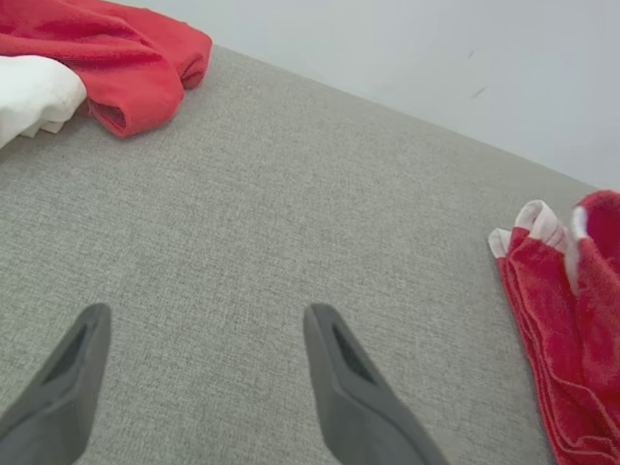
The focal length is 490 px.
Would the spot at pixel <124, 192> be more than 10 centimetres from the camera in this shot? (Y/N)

Y.

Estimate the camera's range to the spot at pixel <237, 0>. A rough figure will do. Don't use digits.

Fifty-six centimetres.

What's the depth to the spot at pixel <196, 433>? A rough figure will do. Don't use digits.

Fifteen centimetres.

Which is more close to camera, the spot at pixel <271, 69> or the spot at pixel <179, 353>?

The spot at pixel <179, 353>.

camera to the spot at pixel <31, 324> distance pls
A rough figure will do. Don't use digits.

Fifteen centimetres.

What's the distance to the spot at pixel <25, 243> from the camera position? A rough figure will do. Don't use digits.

Seventeen centimetres.

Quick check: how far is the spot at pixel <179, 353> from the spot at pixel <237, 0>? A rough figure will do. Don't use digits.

Fifty centimetres.

